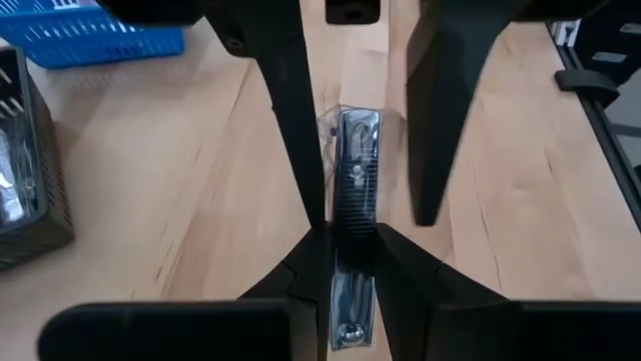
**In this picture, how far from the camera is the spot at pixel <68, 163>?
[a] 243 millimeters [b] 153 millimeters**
a

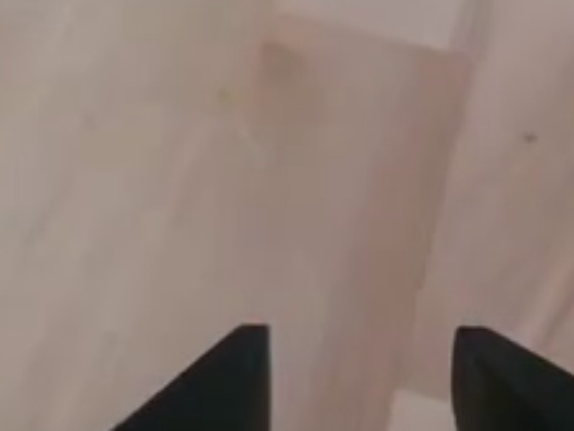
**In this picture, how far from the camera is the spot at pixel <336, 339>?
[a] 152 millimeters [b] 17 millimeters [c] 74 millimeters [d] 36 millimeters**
a

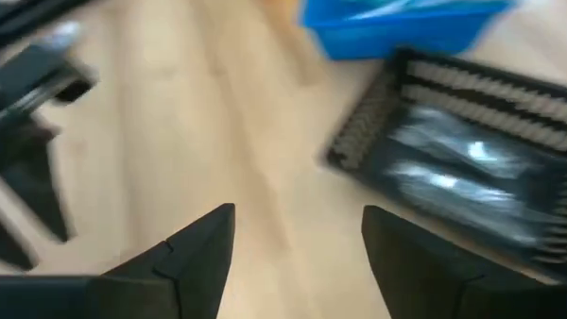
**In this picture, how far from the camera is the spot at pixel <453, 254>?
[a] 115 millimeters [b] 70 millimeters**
b

